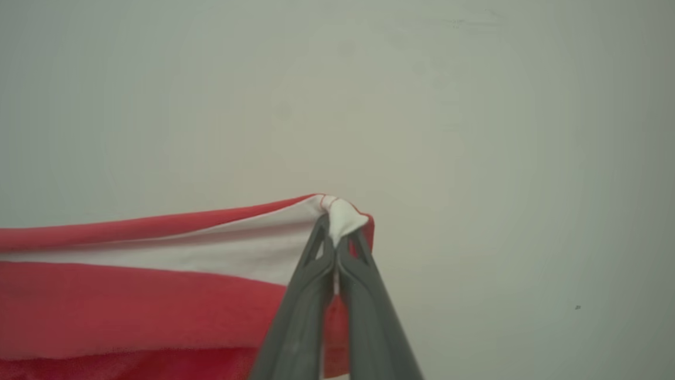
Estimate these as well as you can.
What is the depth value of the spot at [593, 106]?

33.8 cm.

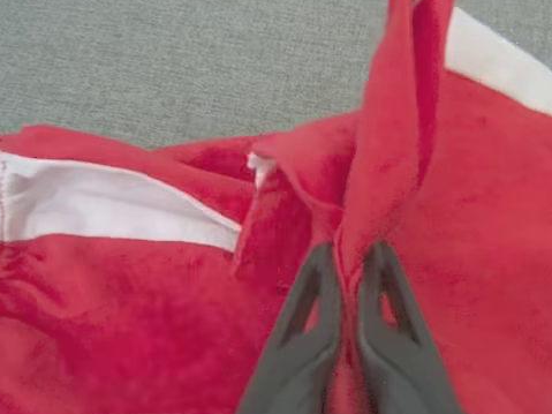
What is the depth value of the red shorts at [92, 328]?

16.5 cm.

